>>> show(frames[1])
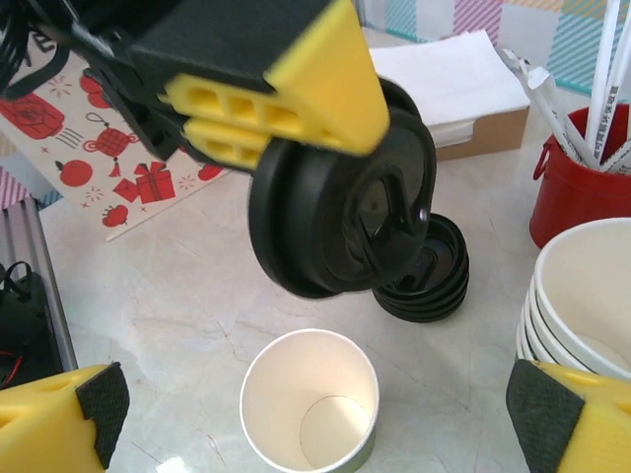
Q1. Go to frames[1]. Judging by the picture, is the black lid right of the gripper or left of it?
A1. right

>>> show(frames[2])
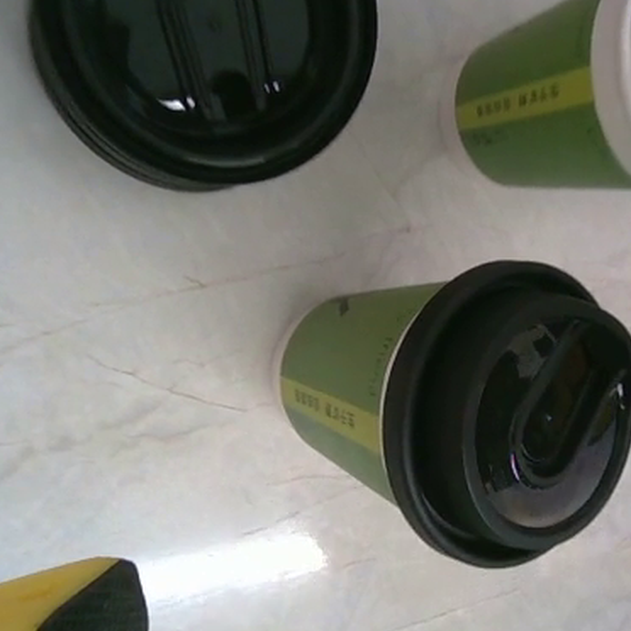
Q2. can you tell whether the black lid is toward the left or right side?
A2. left

